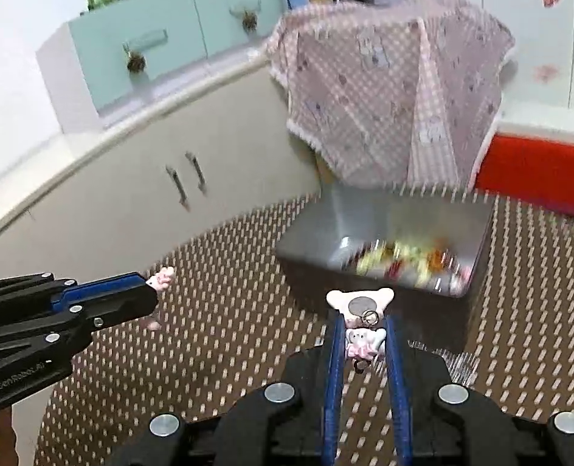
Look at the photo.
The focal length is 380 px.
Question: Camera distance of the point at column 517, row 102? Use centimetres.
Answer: The depth is 129.8 cm.

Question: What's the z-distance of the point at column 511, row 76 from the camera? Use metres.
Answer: Around 1.291 m.

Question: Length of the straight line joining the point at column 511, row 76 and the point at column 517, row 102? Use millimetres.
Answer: It's about 121 mm.

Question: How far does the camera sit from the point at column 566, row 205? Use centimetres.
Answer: Around 113.1 cm.

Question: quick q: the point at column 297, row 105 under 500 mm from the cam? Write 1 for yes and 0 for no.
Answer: 0

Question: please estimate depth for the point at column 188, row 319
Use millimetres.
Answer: Estimated at 338 mm.

